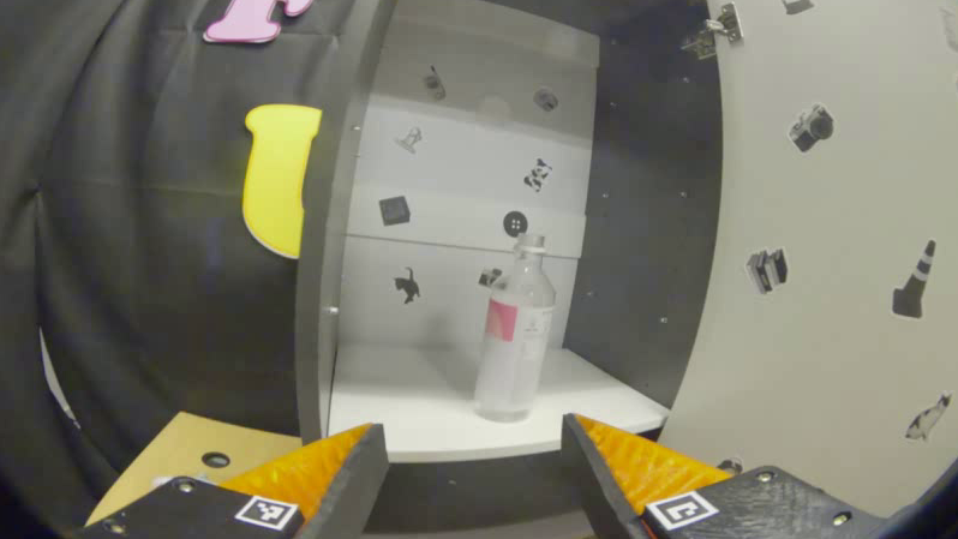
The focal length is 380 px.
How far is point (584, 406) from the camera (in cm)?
39.0
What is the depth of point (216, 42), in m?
0.591
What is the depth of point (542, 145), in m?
0.592
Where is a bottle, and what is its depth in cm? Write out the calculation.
Location: (520, 309)
Opposite edges: (486, 322), (549, 333)
Size in the image = √((549 − 486)² + (333 − 322)²) = 64 px
Physical size ≈ 6.0 cm
Distance from the camera = focal length × physical size ÷ size in the image = 380 × 6.0 ÷ 64 = 35.6 cm
